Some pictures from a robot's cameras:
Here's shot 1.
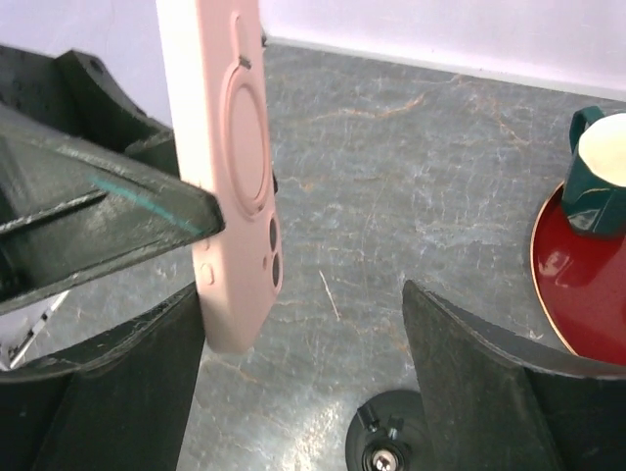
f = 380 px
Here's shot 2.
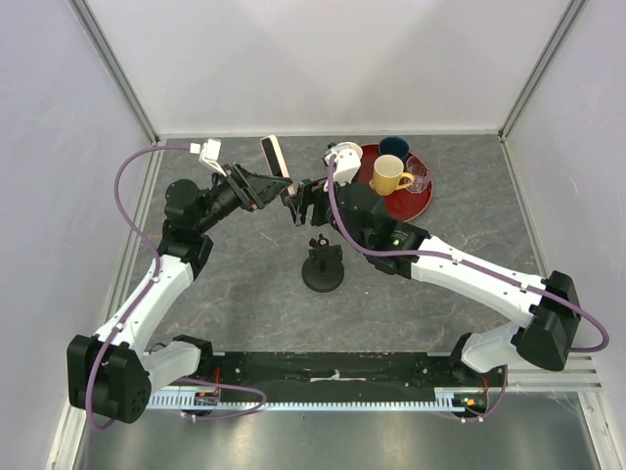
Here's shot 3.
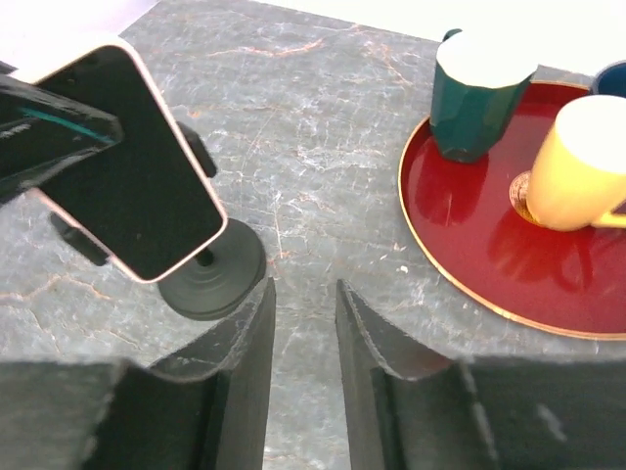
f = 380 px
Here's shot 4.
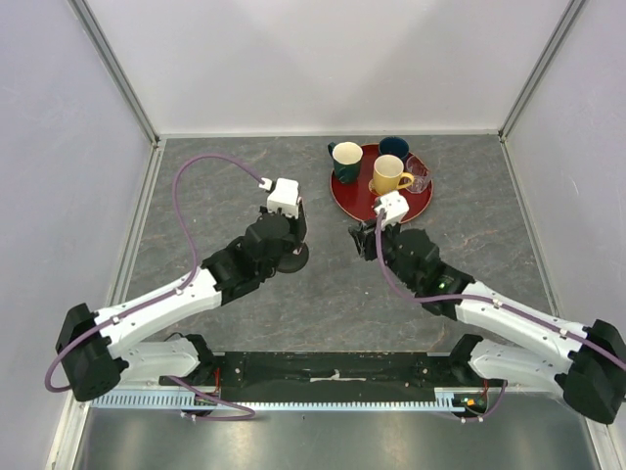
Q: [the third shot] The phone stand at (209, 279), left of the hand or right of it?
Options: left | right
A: left
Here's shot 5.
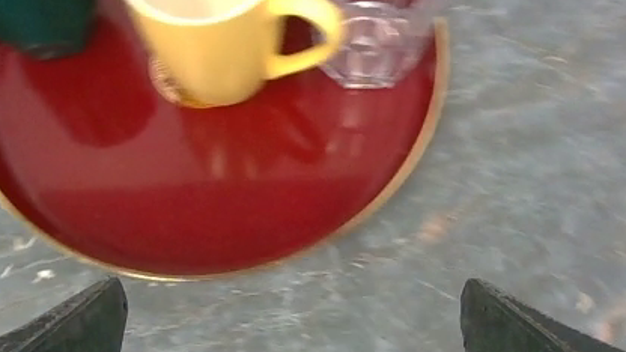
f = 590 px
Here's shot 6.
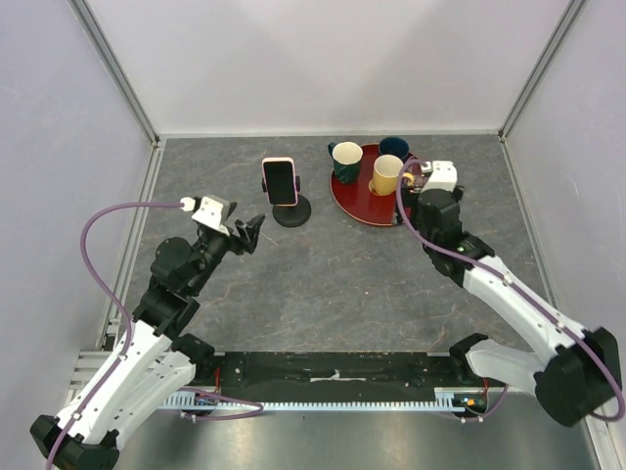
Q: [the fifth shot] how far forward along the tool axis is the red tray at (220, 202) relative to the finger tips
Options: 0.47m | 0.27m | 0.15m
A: 0.15m
